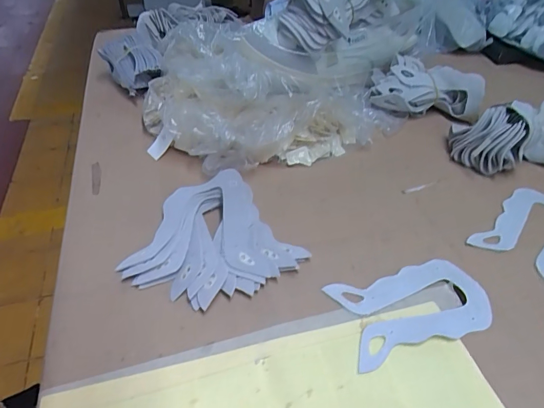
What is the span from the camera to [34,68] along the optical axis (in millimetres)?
2192

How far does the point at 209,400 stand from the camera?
0.279 m

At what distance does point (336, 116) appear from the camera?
480 millimetres

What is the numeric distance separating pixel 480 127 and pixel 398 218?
145 millimetres

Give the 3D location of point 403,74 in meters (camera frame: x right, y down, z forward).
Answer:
(0.175, -0.173, 0.521)

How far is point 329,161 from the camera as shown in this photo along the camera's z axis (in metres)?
0.476

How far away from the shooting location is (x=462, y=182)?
0.448 m

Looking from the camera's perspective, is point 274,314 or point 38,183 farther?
point 38,183

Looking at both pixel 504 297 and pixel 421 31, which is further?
pixel 421 31

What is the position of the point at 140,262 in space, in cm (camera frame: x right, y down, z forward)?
(-11.9, 5.3, 35.2)

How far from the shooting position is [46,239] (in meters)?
1.333

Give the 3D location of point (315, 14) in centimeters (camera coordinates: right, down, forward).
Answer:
(5.0, -21.9, 45.3)

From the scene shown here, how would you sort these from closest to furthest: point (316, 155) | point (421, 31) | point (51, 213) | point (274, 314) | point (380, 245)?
point (274, 314) < point (380, 245) < point (316, 155) < point (421, 31) < point (51, 213)

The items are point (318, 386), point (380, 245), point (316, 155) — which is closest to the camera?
point (318, 386)

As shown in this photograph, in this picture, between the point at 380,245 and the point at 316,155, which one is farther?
the point at 316,155

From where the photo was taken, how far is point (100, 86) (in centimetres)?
57.8

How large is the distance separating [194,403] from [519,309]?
10.83 inches

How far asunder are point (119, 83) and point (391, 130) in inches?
15.61

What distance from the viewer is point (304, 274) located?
359 millimetres

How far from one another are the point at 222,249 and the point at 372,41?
349 millimetres

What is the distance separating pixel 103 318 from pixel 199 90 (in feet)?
0.940

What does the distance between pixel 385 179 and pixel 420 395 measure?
0.235 meters

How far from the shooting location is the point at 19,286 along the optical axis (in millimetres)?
1212
